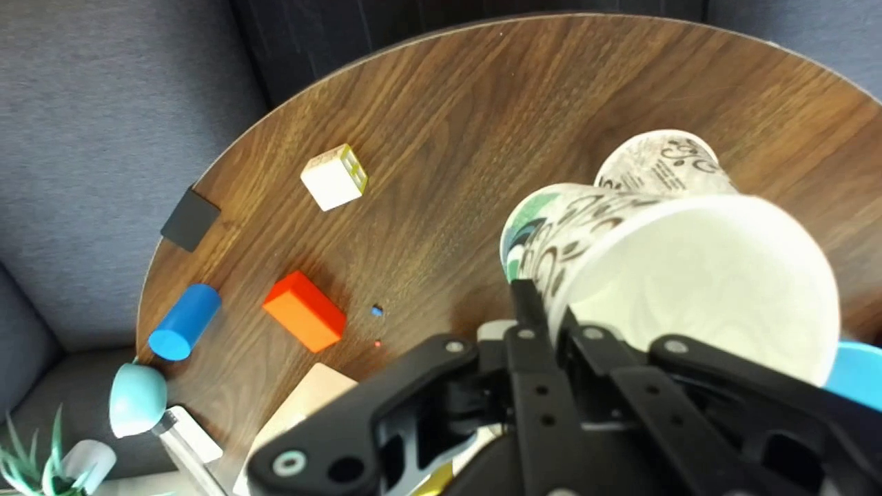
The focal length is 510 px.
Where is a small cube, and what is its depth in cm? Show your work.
Position in the image: (336, 178)
Edge pixels: (309, 191), (360, 165)
Span in the image = sqrt((360 - 309)**2 + (191 - 165)**2) = 57 px
Physical span ~ 3.9 cm
Distance from the camera = focal length * physical span / span in the image = 510 * 3.9 / 57 = 34.9 cm
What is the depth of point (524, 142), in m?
0.346
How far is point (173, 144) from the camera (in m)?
1.008
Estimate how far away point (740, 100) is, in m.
0.326
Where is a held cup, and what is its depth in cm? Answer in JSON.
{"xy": [716, 288], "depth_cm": 18.7}
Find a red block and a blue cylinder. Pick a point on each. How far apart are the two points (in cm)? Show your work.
Red block: pixel (304, 311), depth ~ 38.9 cm
Blue cylinder: pixel (185, 321), depth ~ 38.0 cm
Offset in the image plane ~ 8.7 cm
Depth offset = 38.9 - 38.0 = 0.9 cm
Straight-line distance = sqrt(offset in the image plane**2 + depth offset**2) = sqrt(8.7**2 + 0.9**2) = 8.7 cm
